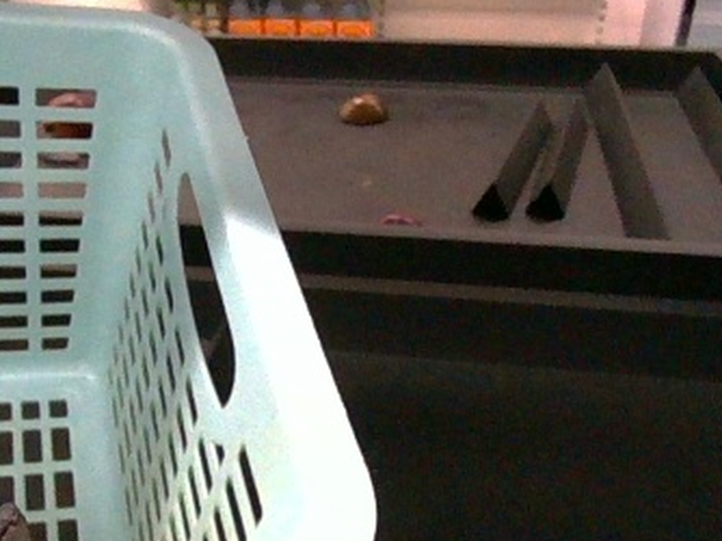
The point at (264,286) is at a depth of 10.2in.
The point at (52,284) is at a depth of 16.8in.
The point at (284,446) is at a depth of 8.5in.
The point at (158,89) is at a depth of 14.8in.
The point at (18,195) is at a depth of 16.7in.
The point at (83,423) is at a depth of 17.1in.
